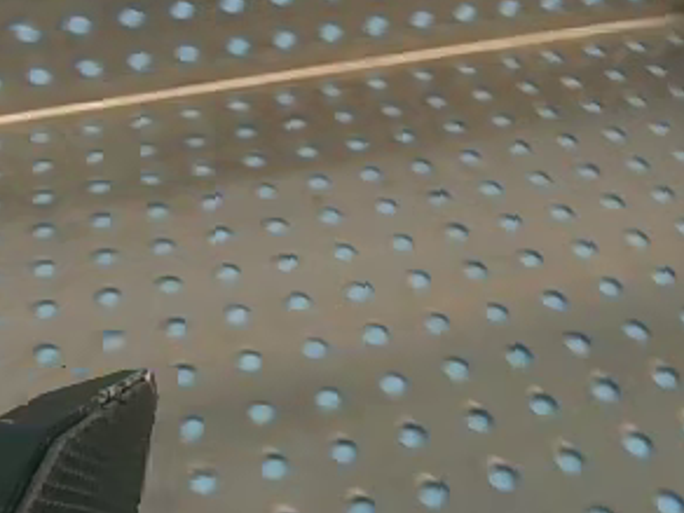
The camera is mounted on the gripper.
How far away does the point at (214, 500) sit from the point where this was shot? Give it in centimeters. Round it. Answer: Seen from the camera, the point at (214, 500) lies at a depth of 19 centimeters.
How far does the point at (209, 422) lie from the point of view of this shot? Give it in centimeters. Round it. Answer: From where the picture was taken, the point at (209, 422) is about 21 centimeters away.
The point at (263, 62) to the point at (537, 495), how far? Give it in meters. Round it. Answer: Measured point to point, the point at (263, 62) and the point at (537, 495) are 0.16 meters apart.
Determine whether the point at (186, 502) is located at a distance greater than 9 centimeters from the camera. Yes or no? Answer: yes
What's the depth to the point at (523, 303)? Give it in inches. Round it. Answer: From the viewpoint of this photo, the point at (523, 303) is 9 inches away.
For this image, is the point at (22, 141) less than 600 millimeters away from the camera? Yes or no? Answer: yes
